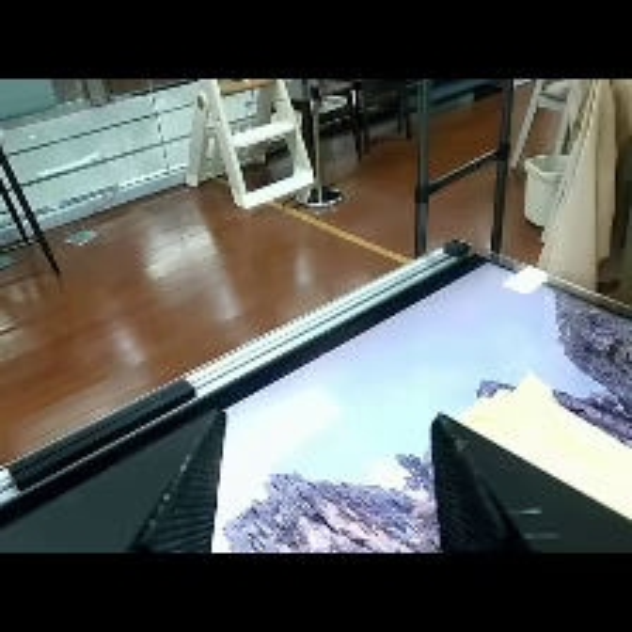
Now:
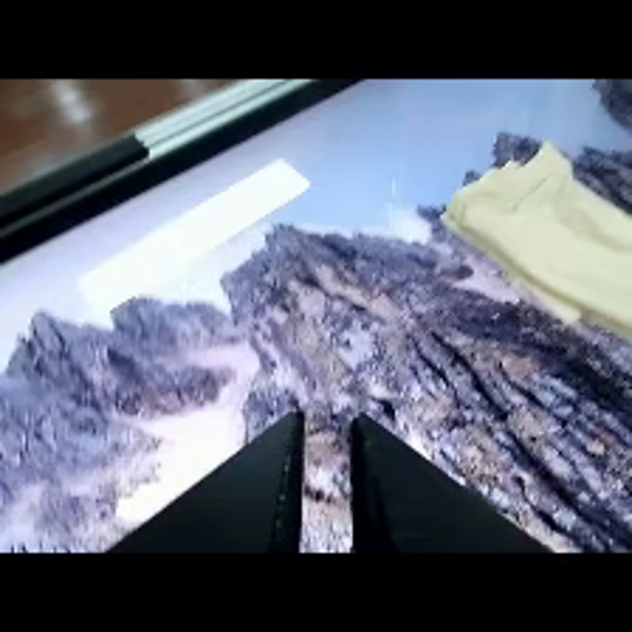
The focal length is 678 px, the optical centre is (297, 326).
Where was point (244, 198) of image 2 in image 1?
[260, 447]
